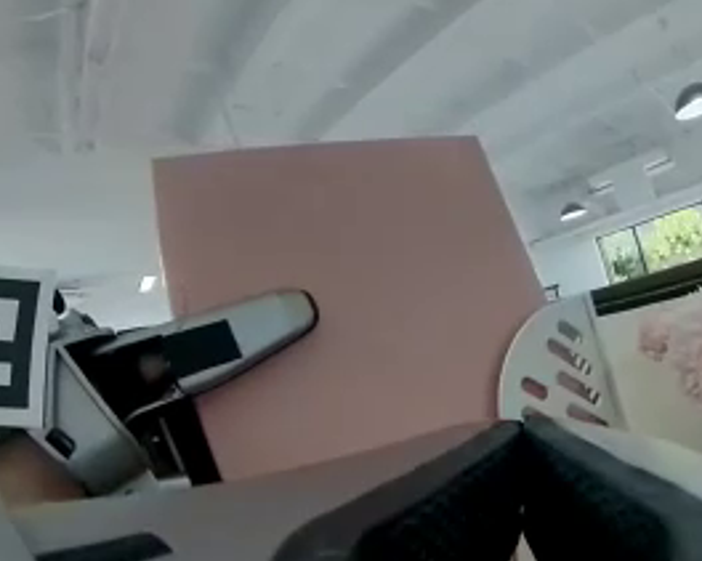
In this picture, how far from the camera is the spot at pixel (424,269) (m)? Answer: 0.253 meters.
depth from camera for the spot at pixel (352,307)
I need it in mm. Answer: 235 millimeters.
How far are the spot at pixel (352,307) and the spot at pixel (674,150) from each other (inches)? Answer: 250.2 inches.
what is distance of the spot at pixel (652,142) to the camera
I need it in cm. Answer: 436.8 centimeters.
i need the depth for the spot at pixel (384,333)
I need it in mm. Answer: 236 millimeters.
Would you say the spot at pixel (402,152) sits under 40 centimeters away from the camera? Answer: Yep.
